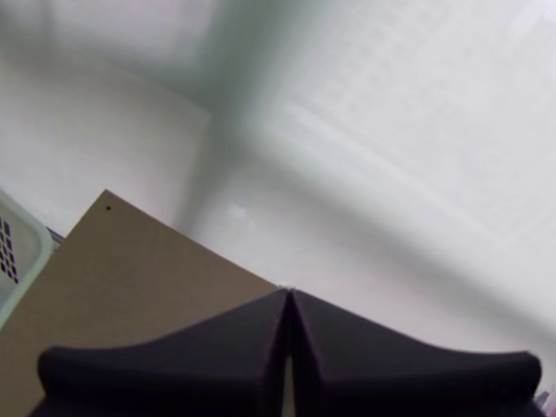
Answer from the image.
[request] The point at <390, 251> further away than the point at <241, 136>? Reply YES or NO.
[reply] YES.
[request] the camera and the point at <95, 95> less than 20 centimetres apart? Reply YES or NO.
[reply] NO.
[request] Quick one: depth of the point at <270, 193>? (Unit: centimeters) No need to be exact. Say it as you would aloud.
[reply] Fifty-two centimetres.
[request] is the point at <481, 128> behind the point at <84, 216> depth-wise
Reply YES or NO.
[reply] NO.
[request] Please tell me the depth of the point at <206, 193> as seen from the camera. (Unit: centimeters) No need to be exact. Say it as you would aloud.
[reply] Fifty-four centimetres.
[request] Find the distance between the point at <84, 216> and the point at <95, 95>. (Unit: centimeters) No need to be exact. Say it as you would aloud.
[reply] Seventeen centimetres.
